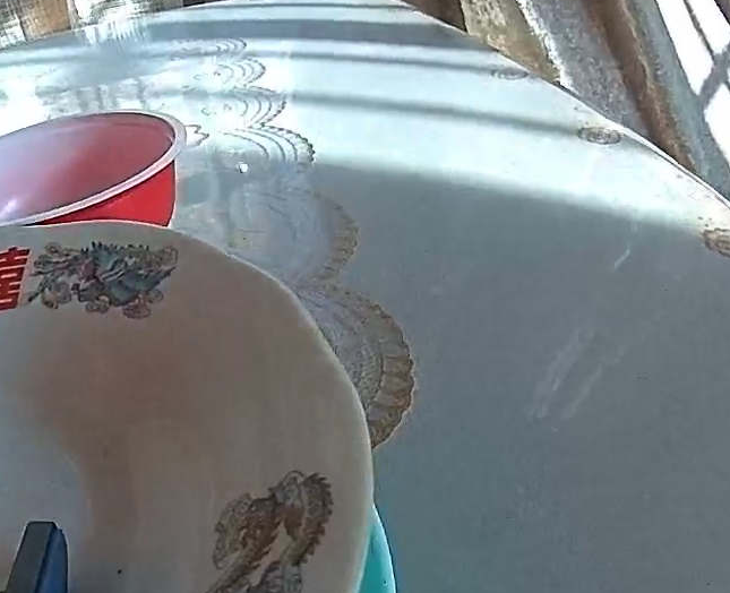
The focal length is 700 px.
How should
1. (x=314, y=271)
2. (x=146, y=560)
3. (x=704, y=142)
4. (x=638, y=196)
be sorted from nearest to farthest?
(x=146, y=560) → (x=314, y=271) → (x=638, y=196) → (x=704, y=142)

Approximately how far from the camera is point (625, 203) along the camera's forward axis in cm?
32.4

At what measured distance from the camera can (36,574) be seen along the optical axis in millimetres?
89

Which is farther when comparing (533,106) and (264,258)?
(533,106)

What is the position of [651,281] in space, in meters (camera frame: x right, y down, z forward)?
(0.120, -0.008, 0.270)

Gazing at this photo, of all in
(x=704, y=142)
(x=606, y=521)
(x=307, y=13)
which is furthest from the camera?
(x=704, y=142)

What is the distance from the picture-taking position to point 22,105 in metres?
0.515

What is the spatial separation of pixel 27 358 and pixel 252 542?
91mm

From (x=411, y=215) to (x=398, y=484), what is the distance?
15.3cm

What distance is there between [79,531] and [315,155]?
0.277 metres

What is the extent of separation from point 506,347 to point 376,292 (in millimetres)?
56

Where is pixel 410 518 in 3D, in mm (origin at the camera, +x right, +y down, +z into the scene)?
(14, 57, 178)

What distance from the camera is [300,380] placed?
0.120 m

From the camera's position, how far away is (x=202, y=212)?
324 mm

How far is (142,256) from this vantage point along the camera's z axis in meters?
0.158

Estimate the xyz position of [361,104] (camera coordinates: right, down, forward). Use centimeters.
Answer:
(0.3, -12.3, 44.3)

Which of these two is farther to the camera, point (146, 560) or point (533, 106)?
point (533, 106)

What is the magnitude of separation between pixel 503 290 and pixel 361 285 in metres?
0.055

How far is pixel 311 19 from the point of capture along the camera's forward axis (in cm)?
66.9

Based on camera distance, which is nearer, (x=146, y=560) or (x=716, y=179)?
(x=146, y=560)

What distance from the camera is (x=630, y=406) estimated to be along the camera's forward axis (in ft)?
0.696

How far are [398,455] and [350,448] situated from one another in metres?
0.099

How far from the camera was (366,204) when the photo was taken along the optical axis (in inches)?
12.76
